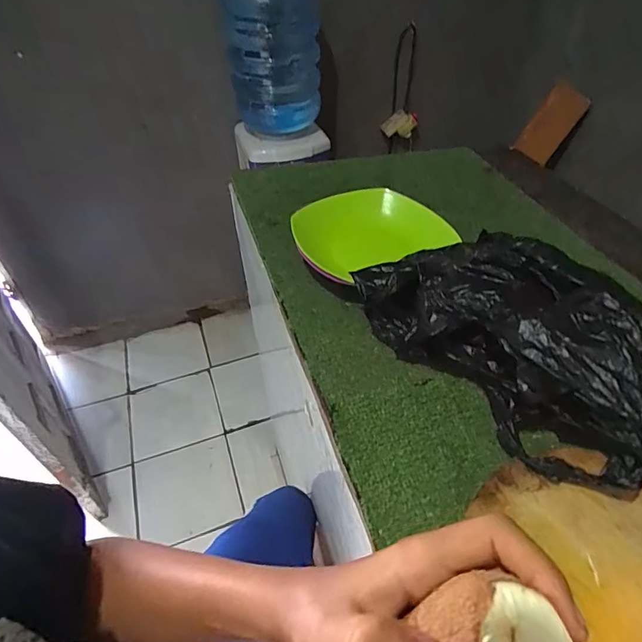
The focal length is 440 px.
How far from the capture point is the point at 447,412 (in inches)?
17.70

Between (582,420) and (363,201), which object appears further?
(363,201)

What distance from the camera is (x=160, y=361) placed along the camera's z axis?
1.878 metres

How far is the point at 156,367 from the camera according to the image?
1866 mm

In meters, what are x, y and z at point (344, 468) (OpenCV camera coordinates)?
(0.022, 0.135, 0.413)

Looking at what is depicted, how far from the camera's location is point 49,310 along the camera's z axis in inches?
80.32

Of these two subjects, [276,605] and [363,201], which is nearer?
[276,605]

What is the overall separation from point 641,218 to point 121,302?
2.120 meters

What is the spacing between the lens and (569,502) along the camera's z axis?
367mm

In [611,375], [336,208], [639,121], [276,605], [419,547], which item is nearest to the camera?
[419,547]

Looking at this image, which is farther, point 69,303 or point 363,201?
point 69,303

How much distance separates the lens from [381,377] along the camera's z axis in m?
0.485

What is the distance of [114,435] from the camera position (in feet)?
5.413

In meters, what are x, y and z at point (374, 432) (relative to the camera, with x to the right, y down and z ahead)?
(0.052, 0.107, 0.432)

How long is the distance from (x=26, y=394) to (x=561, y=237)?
1354 millimetres

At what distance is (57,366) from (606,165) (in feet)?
7.352

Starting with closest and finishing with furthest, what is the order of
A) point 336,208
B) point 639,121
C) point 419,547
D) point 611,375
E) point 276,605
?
point 419,547, point 276,605, point 611,375, point 336,208, point 639,121

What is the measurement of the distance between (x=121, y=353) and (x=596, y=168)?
198.9cm

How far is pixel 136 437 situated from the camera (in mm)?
1696

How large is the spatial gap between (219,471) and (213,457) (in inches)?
2.06

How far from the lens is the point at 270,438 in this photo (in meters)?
1.590

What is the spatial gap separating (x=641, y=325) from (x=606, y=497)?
14.9cm

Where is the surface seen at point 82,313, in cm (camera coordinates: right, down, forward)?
(-110.0, -3.9, 208.1)
